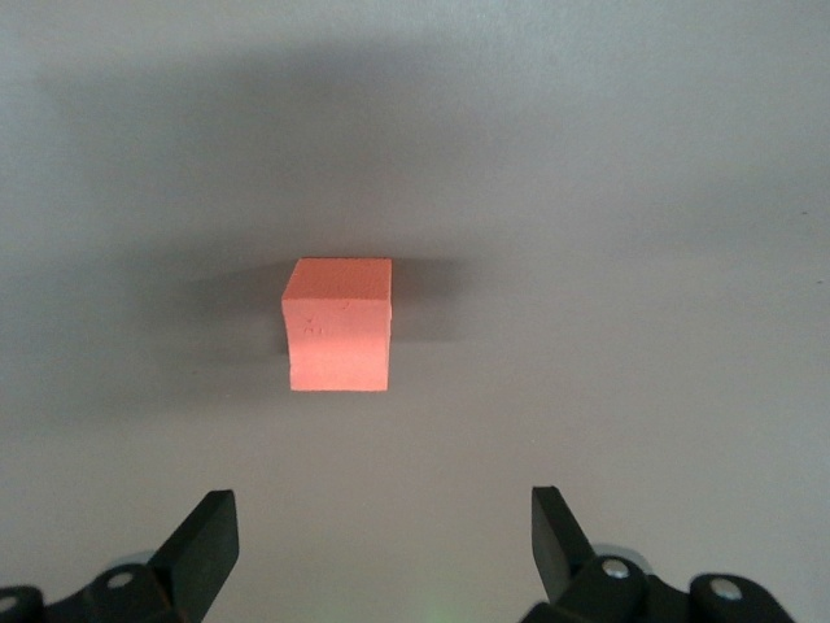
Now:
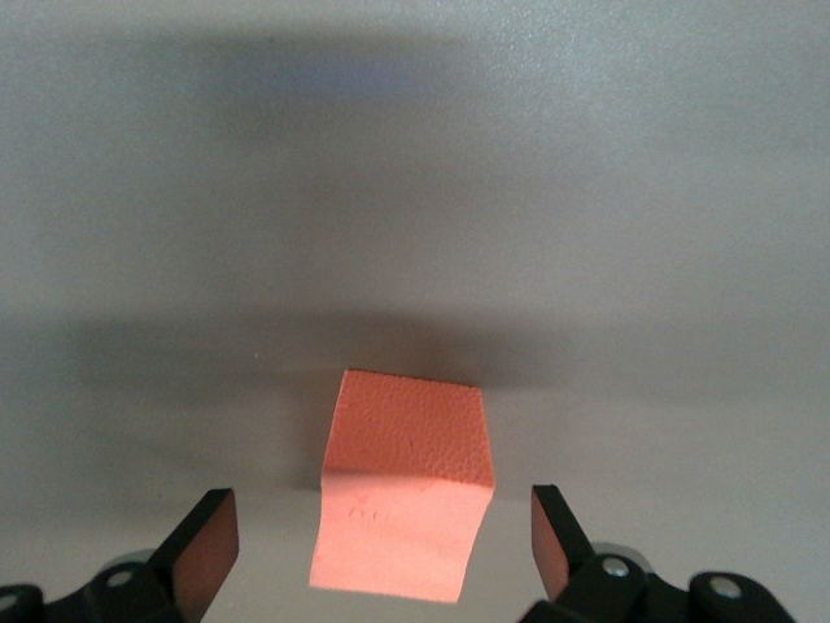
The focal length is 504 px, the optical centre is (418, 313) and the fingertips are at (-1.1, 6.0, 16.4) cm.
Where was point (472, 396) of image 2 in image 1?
[385, 263]
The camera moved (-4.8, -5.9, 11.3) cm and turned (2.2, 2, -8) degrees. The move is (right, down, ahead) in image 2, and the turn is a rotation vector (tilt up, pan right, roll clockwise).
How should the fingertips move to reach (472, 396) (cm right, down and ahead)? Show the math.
Same point in image 1: (385, 263)
Lens distortion: small
With the camera's turn undone = (385, 263) rotated by (-2.2, -2, 8) degrees = (373, 277)
Shift in y = 277 − 396 = -119 px
Pixels from centre = 277 − 313 = -36 px
Depth = (focal length × move down − pixels from centre × move ahead) ÷ shift = (504 × (-5.9) − (-36) × 11.3) ÷ (-119) = (-2973.6 − (-406.8)) ÷ (-119) = -2566.8 ÷ (-119) = 21.6 cm
Right of the camera = (x − centre x) × depth ÷ focal length = (472 − 418) × 21.6 ÷ 504 = 2.3 cm
Down from the camera = (y − centre y) × depth ÷ focal length = (396 − 313) × 21.6 ÷ 504 = 3.6 cm
From the fingertips = (right, down, depth) − fingertips = (2.3, 3.6, 21.6) − (-1.1, 6.0, 16.4) = (3.4, -2.4, 5.2) cm
Is that point where the fingertips would close? no
